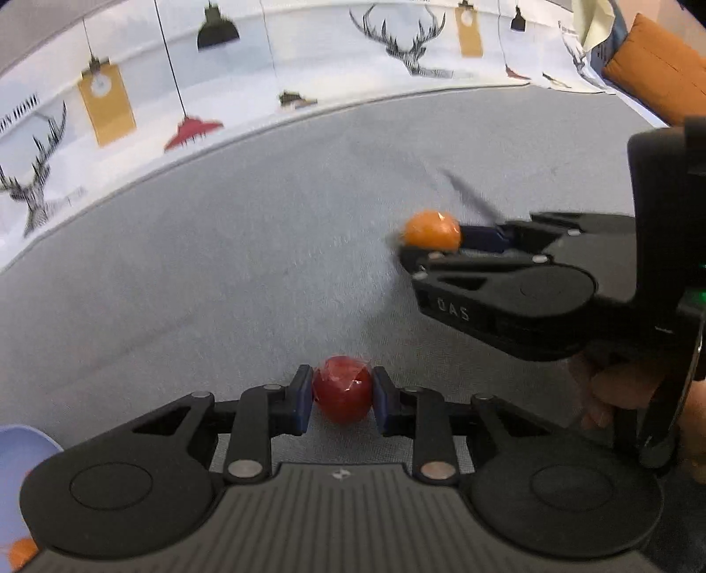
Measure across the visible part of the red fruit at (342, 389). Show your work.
True size ≈ 3.0 cm
Edge pixels: (342, 355), (342, 424)
Size in pixels = 424 − 355 = 69 px
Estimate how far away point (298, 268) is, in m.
0.222
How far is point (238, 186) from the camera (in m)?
0.277
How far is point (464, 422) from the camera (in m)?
0.090
